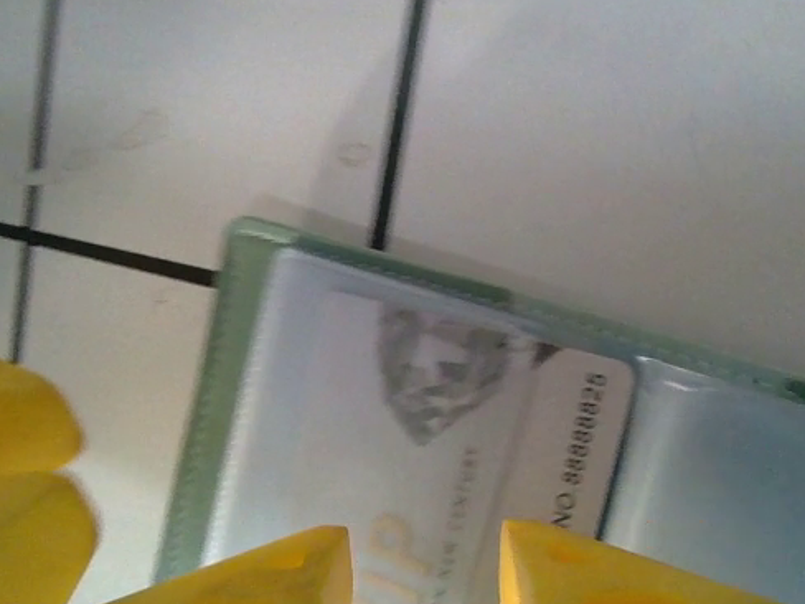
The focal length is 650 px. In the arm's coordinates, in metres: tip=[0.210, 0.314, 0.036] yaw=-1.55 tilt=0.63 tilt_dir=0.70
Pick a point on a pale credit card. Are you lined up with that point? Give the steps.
Pale credit card: pixel (442, 395)
Where the gripper would land if lowered vertically: (467, 524)
Error right in the picture ≈ -0.004 m
Error up in the picture ≈ 0.021 m
Picture right, in the arm's axes = (cos(yaw), sin(yaw)) = (cos(-1.55), sin(-1.55)) = (0.021, -1.000)
Picture up, in the arm's axes = (-sin(yaw), cos(yaw)) = (1.000, 0.021)
Move = error right * picture right + error up * picture up = -0.004 * (0.021, -1.000) + 0.021 * (1.000, 0.021) = (0.021, 0.004) m
Goal = tip + move = (0.210, 0.314) + (0.021, 0.004) = (0.231, 0.318) m
Length of the move = sqrt(0.021^2 + 0.004^2) = 0.021 m
Lined up (within 0.02 m)? 0.021 >= 0.02, so no
